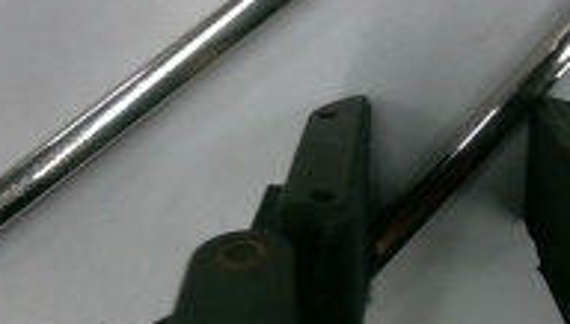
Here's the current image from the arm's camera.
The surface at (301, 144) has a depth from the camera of 8.4 cm.
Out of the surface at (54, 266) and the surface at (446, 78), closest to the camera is the surface at (446, 78).
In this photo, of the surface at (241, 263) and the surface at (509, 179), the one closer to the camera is the surface at (241, 263).
